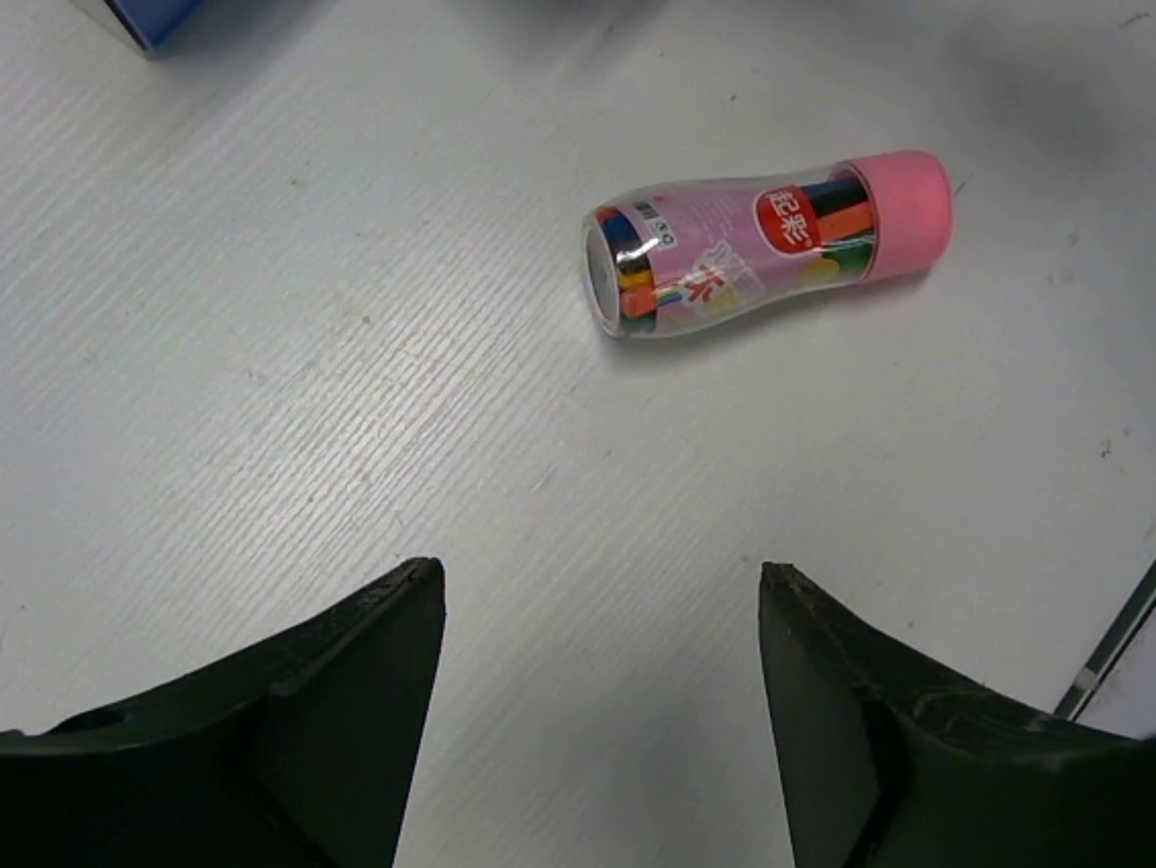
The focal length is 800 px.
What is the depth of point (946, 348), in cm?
31.2
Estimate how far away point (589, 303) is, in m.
0.291
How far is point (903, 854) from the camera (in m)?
0.071
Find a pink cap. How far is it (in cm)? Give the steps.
Pixel: (907, 184)
Opposite edges: (898, 152), (913, 271)
Size in the image = √((913 - 898)² + (271 - 152)²) = 120 px
Actual size ≈ 4.1 cm
Depth = focal length × actual size / size in the image = 800 × 4.1 / 120 = 27.3 cm
